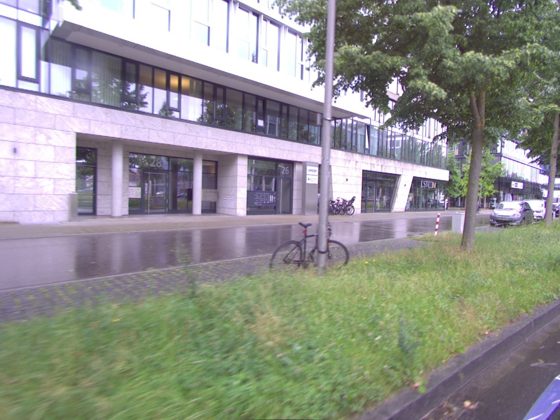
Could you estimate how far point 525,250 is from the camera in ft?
25.6

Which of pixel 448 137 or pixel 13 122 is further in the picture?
pixel 13 122

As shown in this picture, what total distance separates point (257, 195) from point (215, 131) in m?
4.63

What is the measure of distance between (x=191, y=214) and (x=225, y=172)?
11.0ft

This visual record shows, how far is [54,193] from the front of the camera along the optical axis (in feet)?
44.9

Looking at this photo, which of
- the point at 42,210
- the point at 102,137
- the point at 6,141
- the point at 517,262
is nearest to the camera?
the point at 517,262

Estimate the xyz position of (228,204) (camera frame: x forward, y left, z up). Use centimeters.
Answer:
(2047, 304, 32)

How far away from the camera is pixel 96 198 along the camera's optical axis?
16.7 m

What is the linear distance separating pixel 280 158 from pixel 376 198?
12.8 metres

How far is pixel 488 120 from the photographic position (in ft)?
29.2

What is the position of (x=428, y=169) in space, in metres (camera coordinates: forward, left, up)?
(34.91, -15.11, 3.98)

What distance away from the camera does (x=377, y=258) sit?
675 centimetres

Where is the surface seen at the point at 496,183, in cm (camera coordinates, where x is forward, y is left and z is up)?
(6117, -3864, 460)

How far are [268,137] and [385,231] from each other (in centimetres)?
928

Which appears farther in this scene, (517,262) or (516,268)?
(517,262)

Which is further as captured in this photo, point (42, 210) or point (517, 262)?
point (42, 210)

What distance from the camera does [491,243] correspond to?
8.63 metres

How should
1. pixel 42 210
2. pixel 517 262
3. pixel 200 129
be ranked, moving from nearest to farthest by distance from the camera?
pixel 517 262 < pixel 42 210 < pixel 200 129

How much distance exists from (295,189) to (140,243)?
14402 mm

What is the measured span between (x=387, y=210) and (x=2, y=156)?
1051 inches

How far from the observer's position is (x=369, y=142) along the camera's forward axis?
28344 mm

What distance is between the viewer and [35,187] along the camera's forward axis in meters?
13.3

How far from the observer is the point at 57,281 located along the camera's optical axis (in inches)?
541
